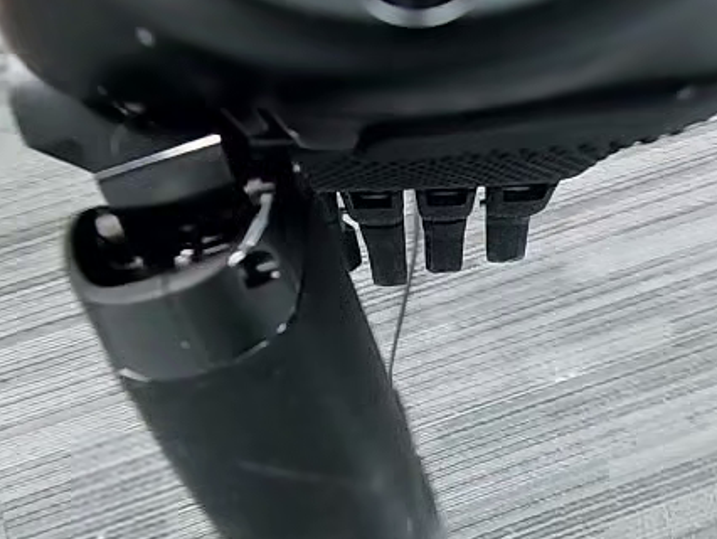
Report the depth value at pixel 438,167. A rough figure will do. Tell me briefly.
From the lens, pixel 438,167 is about 7cm away.
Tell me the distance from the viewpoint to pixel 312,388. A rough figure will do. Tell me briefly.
Along the camera's viewing axis, pixel 312,388 is 7cm out.
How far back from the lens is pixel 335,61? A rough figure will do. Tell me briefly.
The estimated depth of pixel 335,61 from the camera is 5cm.
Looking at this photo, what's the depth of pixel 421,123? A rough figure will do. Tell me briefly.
The depth of pixel 421,123 is 6cm.
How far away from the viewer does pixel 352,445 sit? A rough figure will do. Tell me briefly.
Looking through the camera, pixel 352,445 is about 7cm away.
